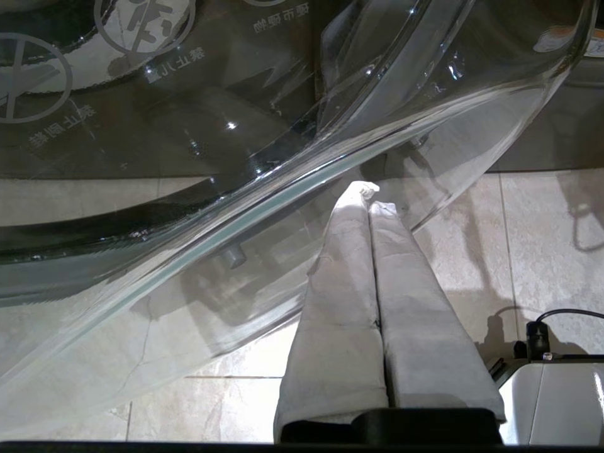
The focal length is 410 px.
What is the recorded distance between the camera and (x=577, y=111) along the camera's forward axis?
55.8 centimetres

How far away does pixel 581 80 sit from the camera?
495 millimetres

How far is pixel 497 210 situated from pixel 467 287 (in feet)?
0.54

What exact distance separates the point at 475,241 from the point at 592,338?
10.21 inches

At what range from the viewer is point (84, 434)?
0.66 m

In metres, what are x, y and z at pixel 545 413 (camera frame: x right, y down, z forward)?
(0.268, 0.206, 0.419)

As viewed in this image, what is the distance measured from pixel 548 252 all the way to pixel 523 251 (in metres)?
0.05

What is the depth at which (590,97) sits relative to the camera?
1.710 ft

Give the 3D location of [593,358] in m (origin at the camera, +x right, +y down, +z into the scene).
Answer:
(0.337, 0.153, 0.436)

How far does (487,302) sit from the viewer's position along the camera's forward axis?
27.22 inches

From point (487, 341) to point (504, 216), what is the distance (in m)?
0.24

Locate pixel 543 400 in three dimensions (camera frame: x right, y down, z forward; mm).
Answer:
(269, 193, 424)

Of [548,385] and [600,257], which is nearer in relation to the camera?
[548,385]

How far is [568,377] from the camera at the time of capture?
0.43 metres

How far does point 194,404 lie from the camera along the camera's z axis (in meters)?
0.66

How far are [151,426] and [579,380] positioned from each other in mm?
613

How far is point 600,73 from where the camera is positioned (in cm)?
49.3

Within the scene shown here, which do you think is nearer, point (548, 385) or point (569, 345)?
point (548, 385)

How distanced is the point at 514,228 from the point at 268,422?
1.826 ft

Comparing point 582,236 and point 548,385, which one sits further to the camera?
point 582,236

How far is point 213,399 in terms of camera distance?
0.66 metres
